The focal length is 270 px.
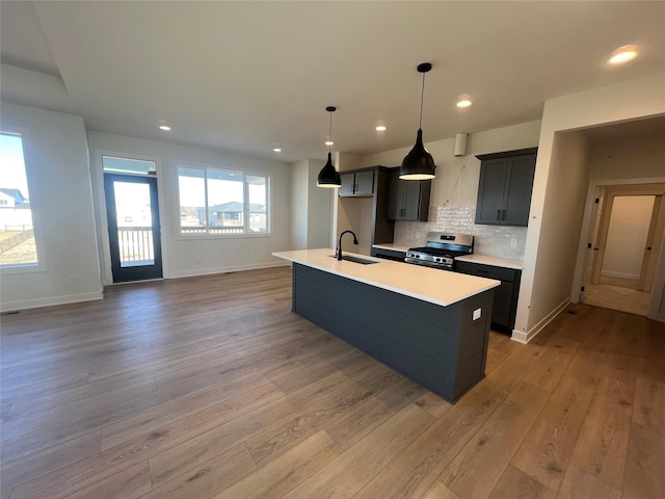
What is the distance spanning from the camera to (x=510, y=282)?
3.25 m

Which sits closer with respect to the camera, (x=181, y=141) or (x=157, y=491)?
(x=157, y=491)

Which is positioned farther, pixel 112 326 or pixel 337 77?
pixel 112 326

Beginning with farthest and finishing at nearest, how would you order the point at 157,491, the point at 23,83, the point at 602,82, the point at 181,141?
the point at 181,141
the point at 23,83
the point at 602,82
the point at 157,491

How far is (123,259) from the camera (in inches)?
205

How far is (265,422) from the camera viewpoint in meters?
1.90

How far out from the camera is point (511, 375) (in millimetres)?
2512

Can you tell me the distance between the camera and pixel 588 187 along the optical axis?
4.35m

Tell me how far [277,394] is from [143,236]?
482 centimetres

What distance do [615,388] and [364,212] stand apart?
448cm

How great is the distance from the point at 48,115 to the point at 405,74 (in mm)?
4841

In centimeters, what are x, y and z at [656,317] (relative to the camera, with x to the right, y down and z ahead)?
(480, 101, 394)

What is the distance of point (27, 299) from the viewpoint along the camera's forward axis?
384 cm

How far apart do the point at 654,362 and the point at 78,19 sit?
19.4 ft

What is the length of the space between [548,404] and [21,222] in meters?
6.53

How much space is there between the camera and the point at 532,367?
2660 millimetres

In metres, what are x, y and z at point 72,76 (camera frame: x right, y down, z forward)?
(-2.59, -1.72, 2.65)

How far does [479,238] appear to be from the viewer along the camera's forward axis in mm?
4102

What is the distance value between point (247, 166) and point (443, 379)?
598 cm

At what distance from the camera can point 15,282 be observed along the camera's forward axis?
375cm

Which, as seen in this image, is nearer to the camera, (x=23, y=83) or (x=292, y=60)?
(x=292, y=60)

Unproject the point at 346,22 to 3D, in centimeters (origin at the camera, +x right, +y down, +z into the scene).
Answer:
(9, -153, 179)

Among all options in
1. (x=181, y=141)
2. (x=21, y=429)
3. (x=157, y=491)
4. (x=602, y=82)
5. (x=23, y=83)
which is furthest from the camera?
(x=181, y=141)
